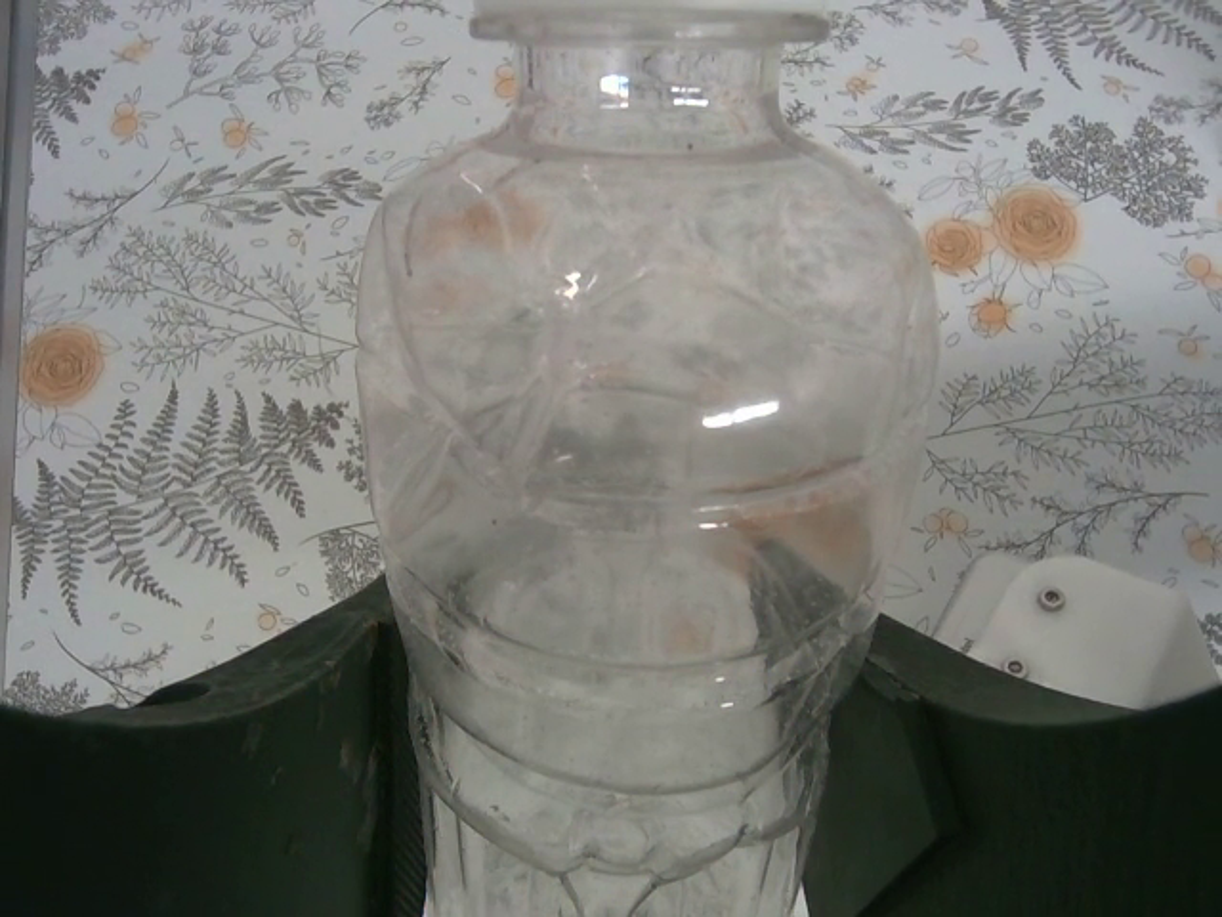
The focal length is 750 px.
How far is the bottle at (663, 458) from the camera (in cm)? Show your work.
True size: about 24.7 cm
Edge pixels: (369, 458), (919, 458)
Size in pixels = 919 - 369 = 550 px
Distance = focal length * true size / size in pixels = 750 * 24.7 / 550 = 33.7 cm
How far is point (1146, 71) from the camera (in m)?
0.377
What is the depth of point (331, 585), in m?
0.322
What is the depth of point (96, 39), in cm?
39.2
